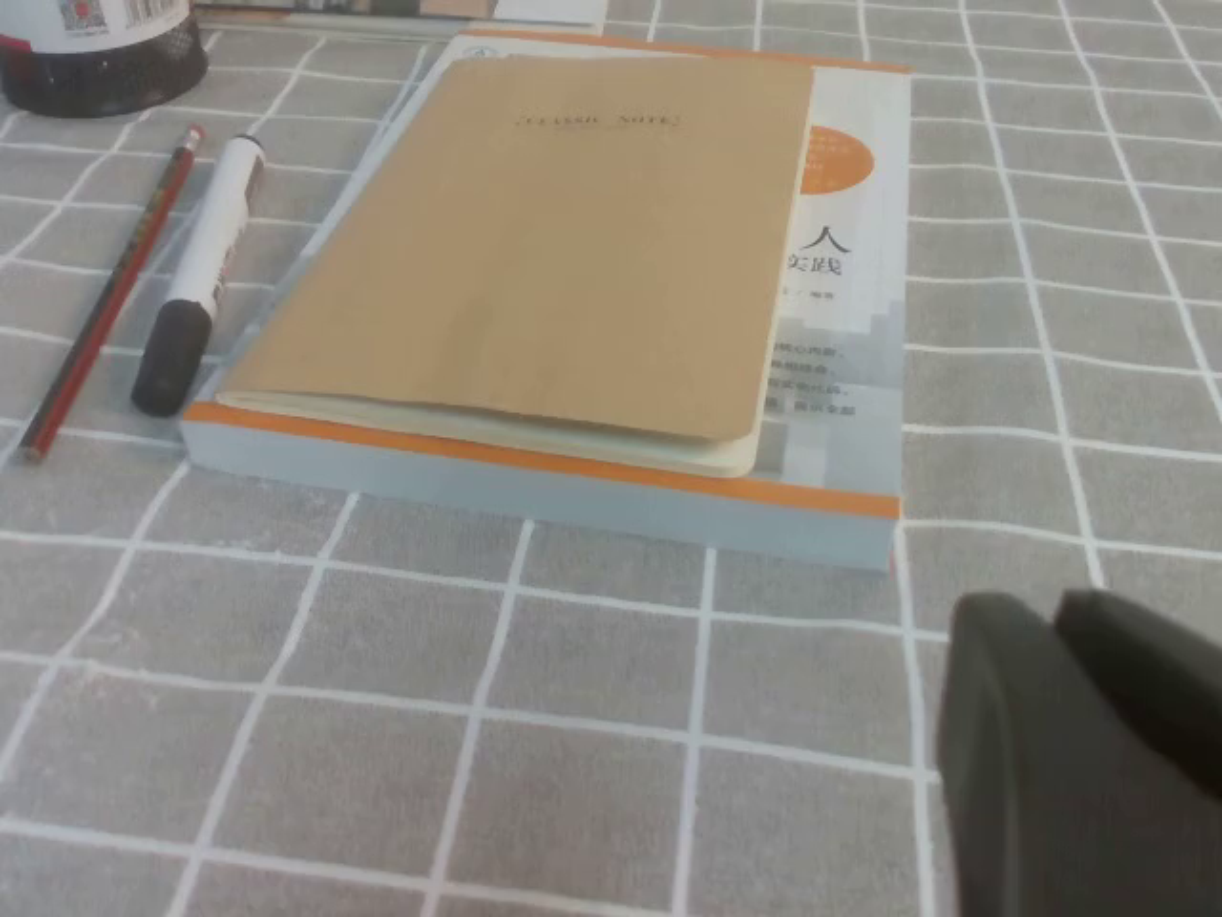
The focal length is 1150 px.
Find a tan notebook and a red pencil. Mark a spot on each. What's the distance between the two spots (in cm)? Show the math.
Tan notebook: at (558, 258), depth ≈ 34.4 cm
Red pencil: at (41, 434), depth ≈ 31.6 cm
Gap across the image ≈ 14.9 cm
Depth gap = 34.4 − 31.6 = 2.8 cm
Straight-line distance = √(gap across the image² + depth gap²) = √(14.9² + 2.8²) = 15.2 cm
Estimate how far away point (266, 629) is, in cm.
27.4
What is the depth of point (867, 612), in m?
0.280
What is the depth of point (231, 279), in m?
0.379
